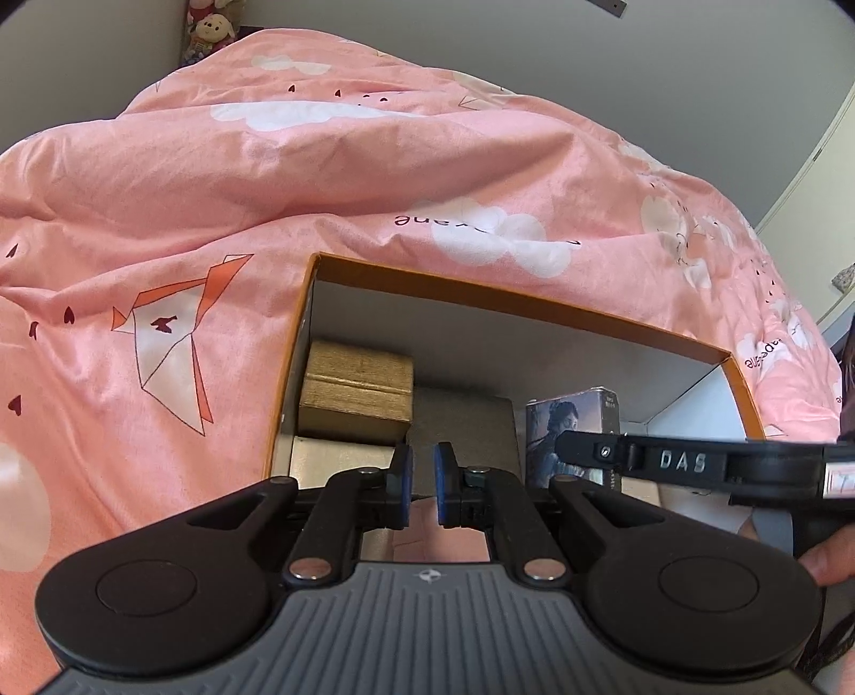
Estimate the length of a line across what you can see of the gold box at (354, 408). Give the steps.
True span ≈ 5.2 cm
Opposite edges: (351, 441), (362, 348)
Span in the image = √((362 − 351)² + (441 − 348)²) = 94 px
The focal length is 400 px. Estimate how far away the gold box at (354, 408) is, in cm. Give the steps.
Distance from the camera = focal length × true span / span in the image = 400 × 5.2 / 94 = 22.1 cm
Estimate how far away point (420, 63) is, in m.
1.435
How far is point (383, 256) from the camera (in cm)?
32.5
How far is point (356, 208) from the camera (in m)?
0.336
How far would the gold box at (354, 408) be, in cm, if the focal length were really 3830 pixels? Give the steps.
Distance from the camera = focal length × true span / span in the image = 3830 × 5.2 / 94 = 211.9 cm
